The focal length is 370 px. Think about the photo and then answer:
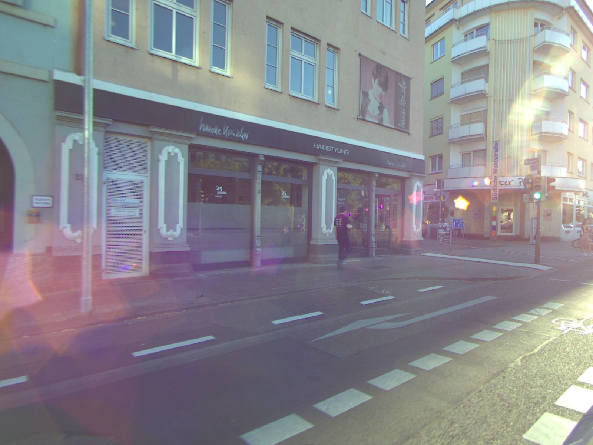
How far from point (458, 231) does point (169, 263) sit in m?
25.2

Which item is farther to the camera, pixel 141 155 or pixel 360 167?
pixel 360 167

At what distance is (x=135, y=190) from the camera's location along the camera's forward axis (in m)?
8.25

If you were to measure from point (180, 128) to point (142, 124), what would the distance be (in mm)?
797

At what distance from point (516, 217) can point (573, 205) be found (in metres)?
5.72

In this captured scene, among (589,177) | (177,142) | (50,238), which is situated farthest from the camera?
(589,177)

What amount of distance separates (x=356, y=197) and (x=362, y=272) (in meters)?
9.48

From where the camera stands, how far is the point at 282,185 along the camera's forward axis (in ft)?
43.3

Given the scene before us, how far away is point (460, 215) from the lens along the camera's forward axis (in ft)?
95.9

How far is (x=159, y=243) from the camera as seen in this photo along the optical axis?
8.38 metres

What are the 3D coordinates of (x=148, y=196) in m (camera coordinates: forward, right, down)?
(8.41, -3.31, -0.56)

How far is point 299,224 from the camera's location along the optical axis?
11338mm

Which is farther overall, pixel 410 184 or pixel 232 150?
pixel 410 184

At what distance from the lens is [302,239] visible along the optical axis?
11.5m

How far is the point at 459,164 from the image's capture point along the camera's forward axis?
95.6 ft

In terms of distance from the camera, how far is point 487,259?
1332 cm

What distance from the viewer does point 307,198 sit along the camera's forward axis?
11741 mm

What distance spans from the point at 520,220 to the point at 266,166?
24.1 meters

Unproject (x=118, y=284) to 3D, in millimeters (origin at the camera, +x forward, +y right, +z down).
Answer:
(7417, -3502, 1181)

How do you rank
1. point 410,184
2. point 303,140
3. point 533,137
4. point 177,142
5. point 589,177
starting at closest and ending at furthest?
1. point 177,142
2. point 303,140
3. point 410,184
4. point 533,137
5. point 589,177

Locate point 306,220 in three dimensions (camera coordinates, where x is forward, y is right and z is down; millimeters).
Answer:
(11819, 329, -65)

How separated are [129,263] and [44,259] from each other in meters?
1.58

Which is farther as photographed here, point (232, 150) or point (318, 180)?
point (318, 180)
